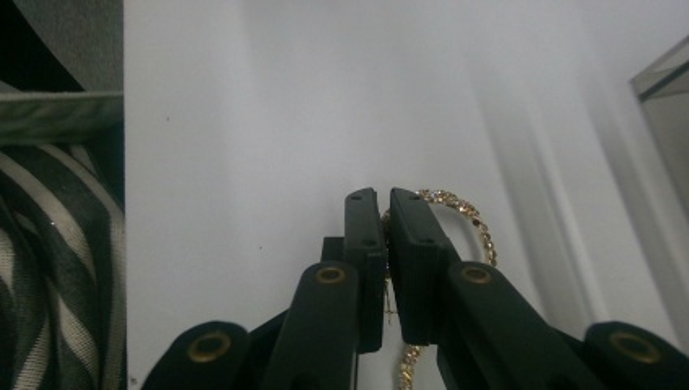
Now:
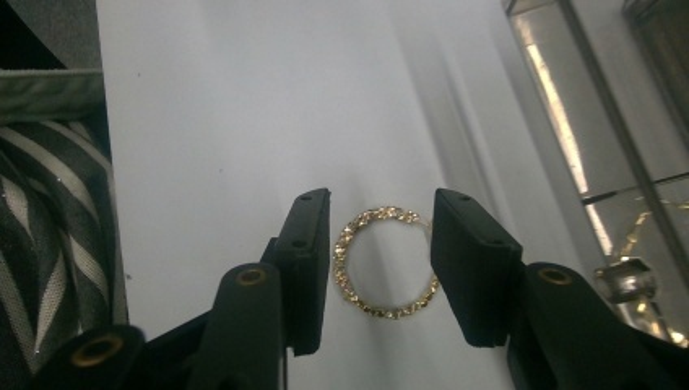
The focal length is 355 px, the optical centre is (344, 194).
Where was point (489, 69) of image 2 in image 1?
[583, 147]
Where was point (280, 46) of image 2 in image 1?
[339, 98]
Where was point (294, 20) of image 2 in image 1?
[357, 68]
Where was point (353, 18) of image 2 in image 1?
[426, 73]
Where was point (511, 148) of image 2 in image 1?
[609, 247]
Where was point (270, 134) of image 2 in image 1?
[323, 205]
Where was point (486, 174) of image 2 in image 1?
[581, 277]
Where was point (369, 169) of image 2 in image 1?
hidden
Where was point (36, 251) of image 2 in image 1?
[15, 316]
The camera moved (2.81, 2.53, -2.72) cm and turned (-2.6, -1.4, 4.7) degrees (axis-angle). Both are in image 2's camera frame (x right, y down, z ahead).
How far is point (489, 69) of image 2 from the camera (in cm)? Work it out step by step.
Match in image 1: (583, 147)
Lens distortion: small
Without the rotation = (583, 147) rotated by (2.6, 1.4, -4.7) degrees = (592, 109)
Parallax in x = 592 - 489 = 103 px
Pixels from centre = 592 - 344 = 248 px
Depth = (focal length × move right - pixels from centre × move ahead) / parallax = (355 × 2.81 - 248 × (-2.72)) / 103 = (997.55 - (-674.56)) / 103 = 1672.11 / 103 = 16.2 cm
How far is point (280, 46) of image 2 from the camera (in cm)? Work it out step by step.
Match in image 1: (339, 98)
Lens distortion: small
Without the rotation = (339, 98) rotated by (2.6, 1.4, -4.7) degrees = (339, 81)
Parallax in x = 339 - 280 = 59 px
Pixels from centre = 339 - 344 = -5 px
Depth = (focal length × move right - pixels from centre × move ahead) / parallax = (355 × 2.81 - (-5) × (-2.72)) / 59 = (997.55 - 13.6) / 59 = 983.95 / 59 = 16.7 cm
